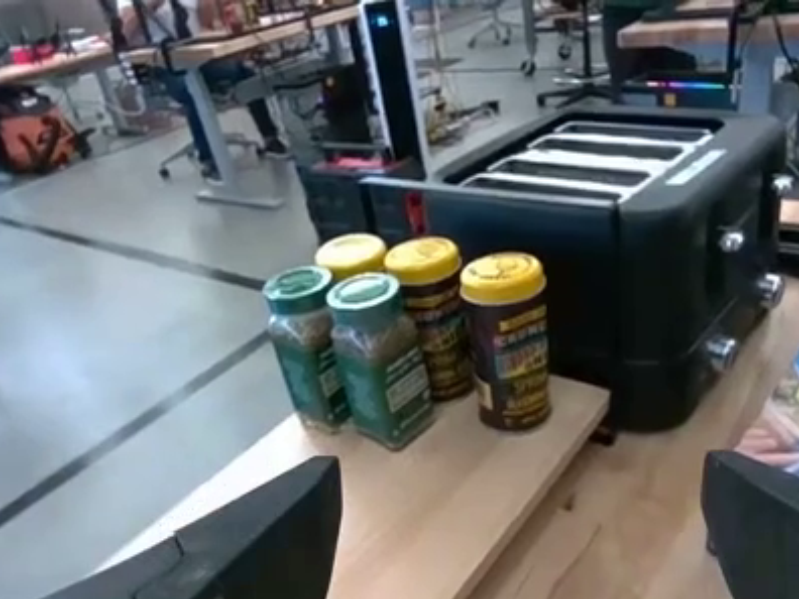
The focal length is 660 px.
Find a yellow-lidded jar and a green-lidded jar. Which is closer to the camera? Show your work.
Yellow-lidded jar: pixel (354, 253), depth ≈ 43.8 cm
Green-lidded jar: pixel (376, 333), depth ≈ 39.0 cm
Compare the depths: 39.0 < 43.8
Closer: green-lidded jar
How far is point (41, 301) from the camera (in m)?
3.03
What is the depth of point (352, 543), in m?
0.37
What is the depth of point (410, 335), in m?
0.41
